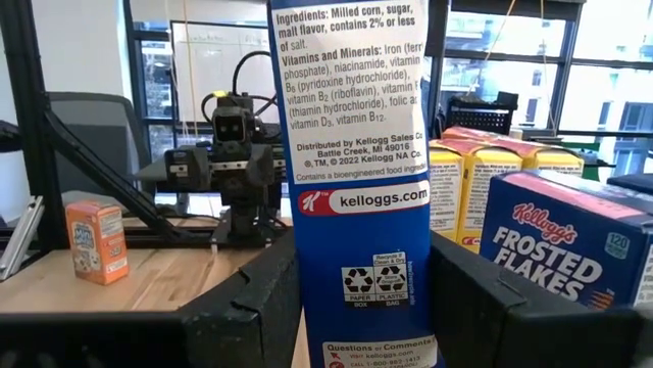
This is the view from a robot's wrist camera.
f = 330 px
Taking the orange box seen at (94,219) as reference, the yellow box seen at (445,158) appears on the right side in the photo.
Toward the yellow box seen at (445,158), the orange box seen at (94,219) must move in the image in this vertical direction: up.
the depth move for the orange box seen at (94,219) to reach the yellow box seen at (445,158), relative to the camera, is closer
